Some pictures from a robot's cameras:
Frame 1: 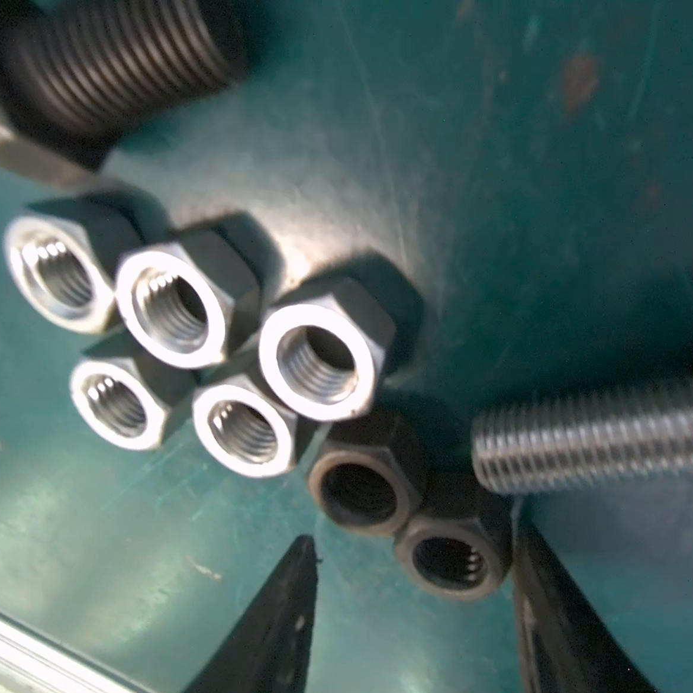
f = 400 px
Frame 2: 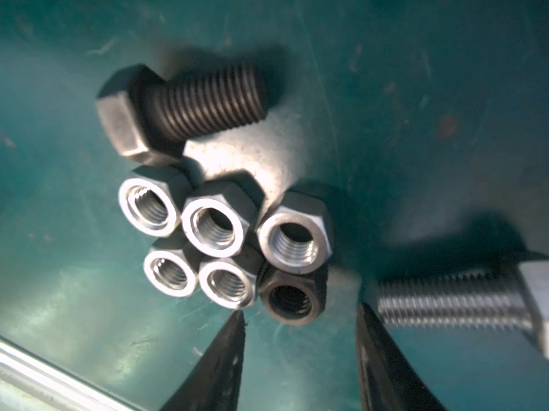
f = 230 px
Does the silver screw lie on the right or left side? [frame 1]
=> right
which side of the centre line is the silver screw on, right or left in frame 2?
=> right
